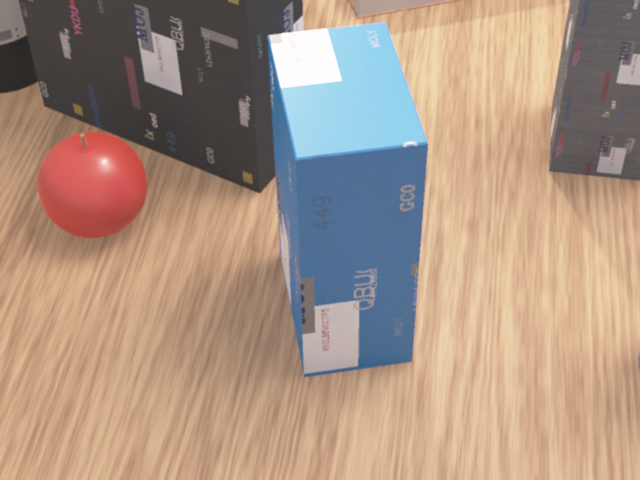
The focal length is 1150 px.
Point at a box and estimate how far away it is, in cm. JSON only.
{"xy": [347, 195], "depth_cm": 52.5}
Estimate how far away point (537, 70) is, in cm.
79.9
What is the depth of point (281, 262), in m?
0.678
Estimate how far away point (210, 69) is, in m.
0.664
